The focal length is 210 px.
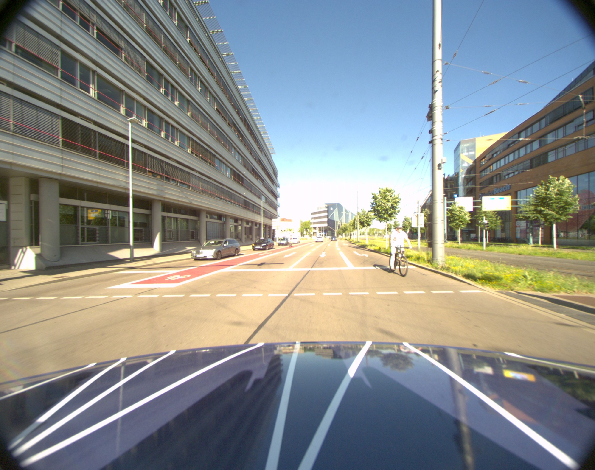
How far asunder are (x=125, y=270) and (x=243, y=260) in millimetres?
6525

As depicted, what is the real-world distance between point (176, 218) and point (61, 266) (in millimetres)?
9180

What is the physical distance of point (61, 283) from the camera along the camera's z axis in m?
8.00

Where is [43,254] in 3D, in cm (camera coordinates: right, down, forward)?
(-1184, 81, 969)

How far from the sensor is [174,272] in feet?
33.4

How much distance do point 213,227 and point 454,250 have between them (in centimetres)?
2721

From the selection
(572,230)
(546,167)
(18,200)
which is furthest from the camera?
(546,167)

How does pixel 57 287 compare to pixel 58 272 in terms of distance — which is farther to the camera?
pixel 58 272

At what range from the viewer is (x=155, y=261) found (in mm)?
13682

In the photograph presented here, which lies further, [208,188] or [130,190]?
[208,188]

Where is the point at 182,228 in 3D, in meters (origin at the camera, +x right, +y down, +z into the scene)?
(-11.07, -0.84, 19.97)

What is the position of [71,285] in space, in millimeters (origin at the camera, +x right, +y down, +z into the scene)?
(-8528, 1820, 7861)

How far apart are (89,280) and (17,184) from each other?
599 centimetres

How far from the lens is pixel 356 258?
15.1 metres

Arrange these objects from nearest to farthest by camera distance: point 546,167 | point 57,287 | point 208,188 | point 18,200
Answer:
1. point 57,287
2. point 18,200
3. point 208,188
4. point 546,167

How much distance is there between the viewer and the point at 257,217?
39.4 meters

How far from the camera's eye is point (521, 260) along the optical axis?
1370 cm

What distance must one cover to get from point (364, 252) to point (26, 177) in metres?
21.4

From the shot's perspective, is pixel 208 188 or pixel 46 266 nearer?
pixel 46 266

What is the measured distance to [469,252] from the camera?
791 inches

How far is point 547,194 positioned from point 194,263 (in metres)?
28.1

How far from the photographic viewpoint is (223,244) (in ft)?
51.7

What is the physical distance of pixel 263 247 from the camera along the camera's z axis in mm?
24585
